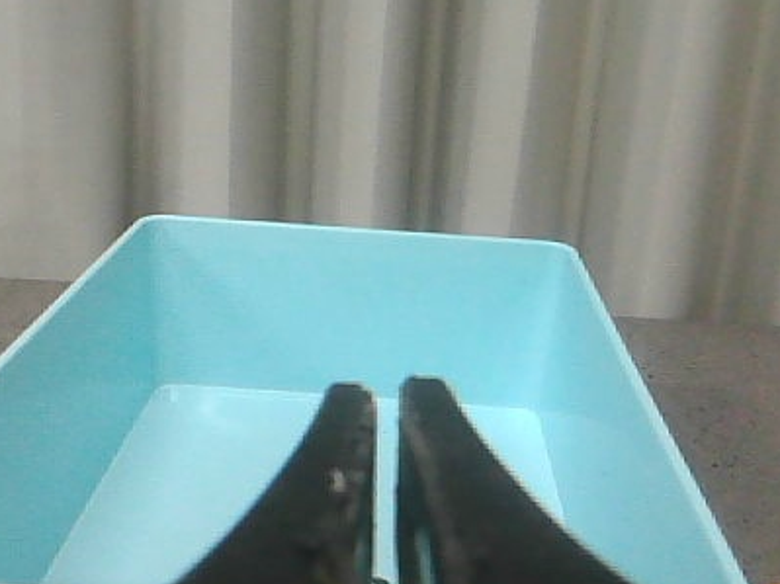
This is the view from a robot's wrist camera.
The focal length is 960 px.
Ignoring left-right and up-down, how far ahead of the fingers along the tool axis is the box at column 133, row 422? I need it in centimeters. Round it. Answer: 34cm.
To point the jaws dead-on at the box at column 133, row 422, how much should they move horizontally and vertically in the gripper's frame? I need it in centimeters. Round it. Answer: 13cm left / 20cm down.
